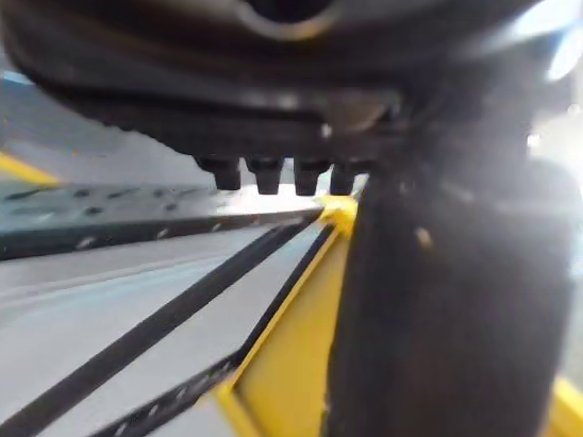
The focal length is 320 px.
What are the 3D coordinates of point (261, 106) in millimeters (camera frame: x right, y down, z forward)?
(-5, -18, 52)

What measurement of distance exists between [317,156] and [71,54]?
43 mm

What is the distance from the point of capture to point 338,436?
0.202 feet

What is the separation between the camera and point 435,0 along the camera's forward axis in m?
0.041

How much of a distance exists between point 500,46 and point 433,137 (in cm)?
1.5

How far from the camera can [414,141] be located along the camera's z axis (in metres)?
0.052

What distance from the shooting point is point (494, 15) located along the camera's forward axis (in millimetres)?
43

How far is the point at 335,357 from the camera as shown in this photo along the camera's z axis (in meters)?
0.062

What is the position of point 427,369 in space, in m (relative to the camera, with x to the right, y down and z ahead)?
(0.021, 0.024, 0.049)

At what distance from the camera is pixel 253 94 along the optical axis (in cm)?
5.0

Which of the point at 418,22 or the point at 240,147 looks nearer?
the point at 418,22

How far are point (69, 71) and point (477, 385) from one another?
0.079 metres

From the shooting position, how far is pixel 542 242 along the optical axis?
0.045m

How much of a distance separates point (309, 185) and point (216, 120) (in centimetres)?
9.1

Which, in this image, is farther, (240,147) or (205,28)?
(240,147)

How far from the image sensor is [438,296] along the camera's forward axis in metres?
0.049

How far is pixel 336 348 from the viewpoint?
0.063 meters

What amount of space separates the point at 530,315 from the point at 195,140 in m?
0.062

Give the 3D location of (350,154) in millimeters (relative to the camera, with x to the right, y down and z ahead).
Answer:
(11, -12, 61)

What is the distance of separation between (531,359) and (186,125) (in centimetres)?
6.7
